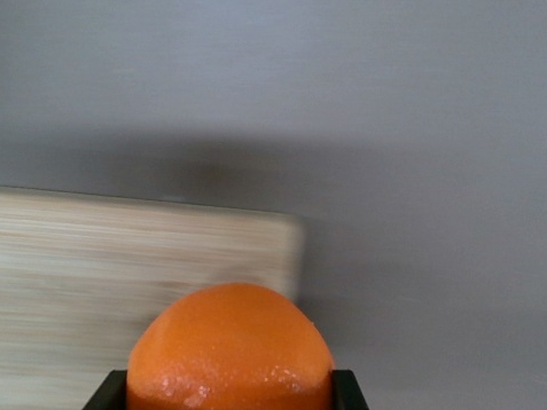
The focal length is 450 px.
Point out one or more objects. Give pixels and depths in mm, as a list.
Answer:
- orange (228,380): 128 mm

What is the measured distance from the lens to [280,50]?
200 mm

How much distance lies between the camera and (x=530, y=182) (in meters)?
0.23

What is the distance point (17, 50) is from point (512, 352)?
29.6 cm

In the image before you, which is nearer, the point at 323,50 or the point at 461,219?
the point at 323,50

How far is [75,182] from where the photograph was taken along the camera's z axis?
0.669 ft

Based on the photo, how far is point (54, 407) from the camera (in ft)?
0.70

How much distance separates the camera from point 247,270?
0.684ft

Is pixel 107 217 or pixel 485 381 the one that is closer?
pixel 107 217

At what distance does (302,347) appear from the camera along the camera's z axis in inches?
5.65

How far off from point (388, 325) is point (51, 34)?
216 mm

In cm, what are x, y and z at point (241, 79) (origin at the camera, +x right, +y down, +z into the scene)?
(-1.5, -5.6, 20.1)

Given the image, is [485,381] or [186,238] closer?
[186,238]

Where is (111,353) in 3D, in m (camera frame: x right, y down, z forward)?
(-0.079, 0.072, 0.211)

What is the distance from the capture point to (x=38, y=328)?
20.3 centimetres

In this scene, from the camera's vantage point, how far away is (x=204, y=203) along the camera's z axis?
0.21m

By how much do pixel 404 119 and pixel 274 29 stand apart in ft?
0.24
